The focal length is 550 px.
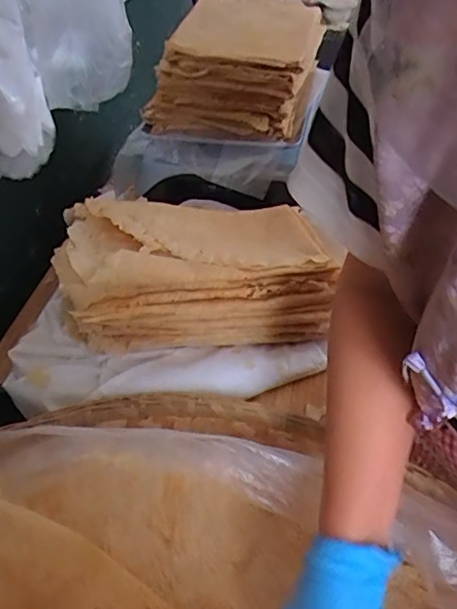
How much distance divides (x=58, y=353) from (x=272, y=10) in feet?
2.145

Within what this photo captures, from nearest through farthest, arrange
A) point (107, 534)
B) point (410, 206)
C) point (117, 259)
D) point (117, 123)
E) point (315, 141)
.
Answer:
point (410, 206) < point (315, 141) < point (107, 534) < point (117, 259) < point (117, 123)

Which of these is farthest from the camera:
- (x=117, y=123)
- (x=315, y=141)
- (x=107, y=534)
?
(x=117, y=123)

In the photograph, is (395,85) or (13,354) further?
(13,354)

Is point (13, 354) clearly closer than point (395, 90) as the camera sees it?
No

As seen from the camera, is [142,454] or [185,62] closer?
[142,454]

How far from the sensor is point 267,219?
731 mm

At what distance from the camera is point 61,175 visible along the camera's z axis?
0.958 m

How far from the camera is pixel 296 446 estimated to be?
56.1cm

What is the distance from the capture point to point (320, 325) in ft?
2.024

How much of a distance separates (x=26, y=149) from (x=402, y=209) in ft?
1.575

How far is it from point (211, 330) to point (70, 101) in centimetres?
30.7

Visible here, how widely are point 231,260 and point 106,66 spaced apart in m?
0.264

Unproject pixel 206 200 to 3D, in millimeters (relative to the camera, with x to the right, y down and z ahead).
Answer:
(-32, -151, 811)

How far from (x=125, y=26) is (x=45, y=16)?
95mm

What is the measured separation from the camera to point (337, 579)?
0.368 meters

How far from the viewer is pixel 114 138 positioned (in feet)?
4.057

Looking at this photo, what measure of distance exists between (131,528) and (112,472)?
0.176 ft

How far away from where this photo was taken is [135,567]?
474mm

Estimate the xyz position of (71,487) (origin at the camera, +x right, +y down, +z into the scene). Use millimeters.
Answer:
(-145, 170, 503)

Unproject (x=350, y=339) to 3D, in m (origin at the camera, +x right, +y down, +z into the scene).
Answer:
(0.093, 0.027, 0.420)

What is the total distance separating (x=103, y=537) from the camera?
1.630 feet

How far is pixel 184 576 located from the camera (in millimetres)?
463
